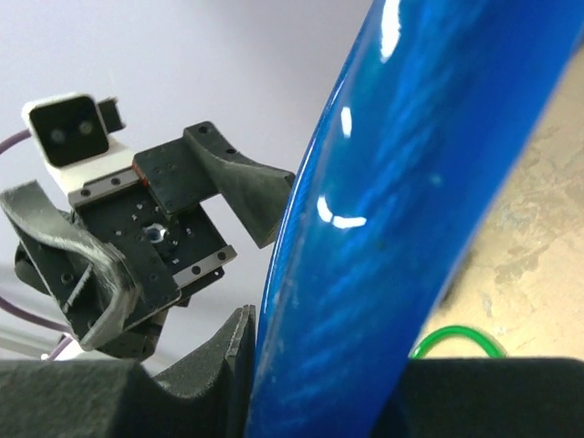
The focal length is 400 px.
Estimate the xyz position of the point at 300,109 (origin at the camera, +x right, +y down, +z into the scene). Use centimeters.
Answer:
(1.4, -19.0, 69.0)

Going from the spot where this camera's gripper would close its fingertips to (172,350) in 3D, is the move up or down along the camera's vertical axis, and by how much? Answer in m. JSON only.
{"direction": "down", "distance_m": 0.268}

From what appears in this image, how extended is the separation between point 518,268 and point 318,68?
0.429 metres

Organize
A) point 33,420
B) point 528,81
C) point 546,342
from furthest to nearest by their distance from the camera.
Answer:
point 546,342, point 528,81, point 33,420

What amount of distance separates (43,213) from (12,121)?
1.959 feet

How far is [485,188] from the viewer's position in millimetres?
57

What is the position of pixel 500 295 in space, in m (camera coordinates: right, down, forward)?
(0.249, 0.091, 0.477)

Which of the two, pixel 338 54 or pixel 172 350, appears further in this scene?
pixel 172 350

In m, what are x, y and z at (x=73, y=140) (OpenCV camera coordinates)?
(-0.147, -0.053, 0.261)

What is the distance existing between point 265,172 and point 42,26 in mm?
613

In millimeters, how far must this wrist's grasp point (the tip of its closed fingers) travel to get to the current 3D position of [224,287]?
696

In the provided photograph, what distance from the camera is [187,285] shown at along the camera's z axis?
24.8cm

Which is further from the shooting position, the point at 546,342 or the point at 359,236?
the point at 546,342

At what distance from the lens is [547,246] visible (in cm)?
44.5

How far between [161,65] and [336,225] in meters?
0.669

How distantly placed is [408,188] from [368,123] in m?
0.012

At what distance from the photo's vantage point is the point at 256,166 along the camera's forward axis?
0.226 m

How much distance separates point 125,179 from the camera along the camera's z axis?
0.261 metres

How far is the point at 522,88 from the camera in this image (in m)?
0.053

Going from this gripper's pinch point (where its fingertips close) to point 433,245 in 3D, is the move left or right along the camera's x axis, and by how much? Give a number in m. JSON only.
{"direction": "right", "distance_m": 0.027}

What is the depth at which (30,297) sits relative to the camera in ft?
2.722

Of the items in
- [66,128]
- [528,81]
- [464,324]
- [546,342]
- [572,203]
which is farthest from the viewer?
[464,324]

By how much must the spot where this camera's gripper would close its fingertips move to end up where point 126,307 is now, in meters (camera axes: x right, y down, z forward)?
(-0.068, 0.011, 0.026)

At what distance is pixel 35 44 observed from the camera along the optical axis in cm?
61.9

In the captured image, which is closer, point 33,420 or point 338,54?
point 33,420

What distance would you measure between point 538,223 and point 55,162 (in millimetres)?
494

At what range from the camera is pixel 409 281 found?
0.059m
